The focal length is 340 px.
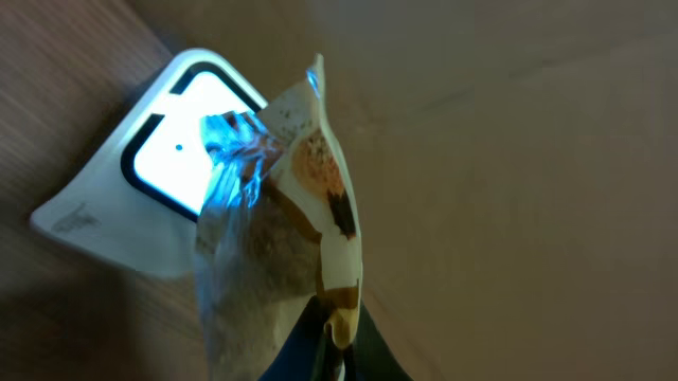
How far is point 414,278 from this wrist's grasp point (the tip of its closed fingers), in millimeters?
357

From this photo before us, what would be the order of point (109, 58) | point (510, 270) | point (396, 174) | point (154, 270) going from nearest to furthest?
point (154, 270) → point (109, 58) → point (396, 174) → point (510, 270)

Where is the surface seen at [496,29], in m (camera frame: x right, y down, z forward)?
(0.099, -0.099, 0.211)

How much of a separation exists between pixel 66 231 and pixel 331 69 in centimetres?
20.0

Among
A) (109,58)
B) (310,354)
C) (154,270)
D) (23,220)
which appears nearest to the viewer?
(310,354)

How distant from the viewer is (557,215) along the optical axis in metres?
0.296

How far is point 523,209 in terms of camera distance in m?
0.303

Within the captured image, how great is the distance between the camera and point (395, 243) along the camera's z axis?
1.281 feet

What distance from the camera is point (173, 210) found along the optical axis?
18.8cm

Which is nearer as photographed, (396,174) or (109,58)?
(109,58)

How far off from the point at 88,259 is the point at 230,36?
0.611 ft

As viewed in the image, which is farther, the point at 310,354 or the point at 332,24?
the point at 332,24

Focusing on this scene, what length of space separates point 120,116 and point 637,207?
39.5 cm

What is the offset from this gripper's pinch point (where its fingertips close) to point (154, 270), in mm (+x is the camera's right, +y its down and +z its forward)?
(-117, 18, 125)

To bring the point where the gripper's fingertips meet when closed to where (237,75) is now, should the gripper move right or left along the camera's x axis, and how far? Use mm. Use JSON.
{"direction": "left", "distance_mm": 60}

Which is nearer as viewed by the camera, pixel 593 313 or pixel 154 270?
pixel 154 270

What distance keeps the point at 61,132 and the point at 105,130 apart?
0.081 ft

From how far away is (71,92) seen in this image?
217 millimetres

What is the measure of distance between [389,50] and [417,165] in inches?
4.15

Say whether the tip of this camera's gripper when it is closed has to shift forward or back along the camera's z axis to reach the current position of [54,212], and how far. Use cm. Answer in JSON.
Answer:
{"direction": "forward", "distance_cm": 8.2}

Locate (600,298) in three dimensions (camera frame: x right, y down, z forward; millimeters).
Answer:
(276, 115, 355)

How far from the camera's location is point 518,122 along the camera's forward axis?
0.816 feet

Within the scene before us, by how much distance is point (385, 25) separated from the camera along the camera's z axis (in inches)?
9.04

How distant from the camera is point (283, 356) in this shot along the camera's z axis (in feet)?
0.205

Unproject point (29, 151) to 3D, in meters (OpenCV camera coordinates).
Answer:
(-0.174, -0.021, 0.193)

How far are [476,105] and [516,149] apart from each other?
0.166 feet

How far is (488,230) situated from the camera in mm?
333
